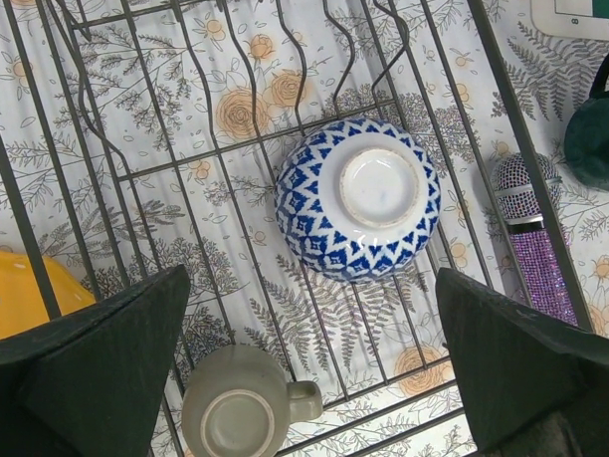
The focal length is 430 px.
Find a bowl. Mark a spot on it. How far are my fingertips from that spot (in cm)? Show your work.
Where the fingertips would meet: at (308, 276), depth ≈ 14.9 cm
Bowl: at (358, 198), depth ≈ 25.0 cm
Ahead = object depth − fingertip depth = 25.0 − 14.9 = 10.1 cm
Right of the fingertips ≈ 2.8 cm
Down from the fingertips ≈ -3.3 cm
Straight-line distance = √(ahead² + right² + down²) = √(10.1² + 2.8² + (-3.3)²) = 11.0 cm
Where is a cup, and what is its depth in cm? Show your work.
Location: (233, 412)
Edges: (183, 400), (321, 400)
Size in the image = 321 − 183 = 138 px
Actual size ≈ 7.8 cm
Distance = focal length × actual size ÷ size in the image = 430 × 7.8 ÷ 138 = 24.3 cm
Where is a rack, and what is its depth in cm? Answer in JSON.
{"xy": [527, 167], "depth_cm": 23.9}
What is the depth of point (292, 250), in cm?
32.1
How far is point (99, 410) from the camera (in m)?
0.089
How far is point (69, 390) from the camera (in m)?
0.078
